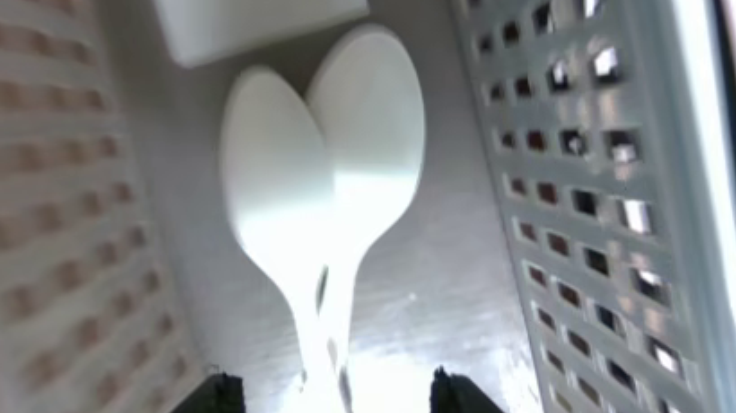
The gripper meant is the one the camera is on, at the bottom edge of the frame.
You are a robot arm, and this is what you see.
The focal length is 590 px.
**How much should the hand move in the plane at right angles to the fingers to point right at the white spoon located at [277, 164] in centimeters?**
1.5 centimeters to the left / 0.6 centimeters up

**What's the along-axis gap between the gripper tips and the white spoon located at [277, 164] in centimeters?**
about 8.9 centimeters

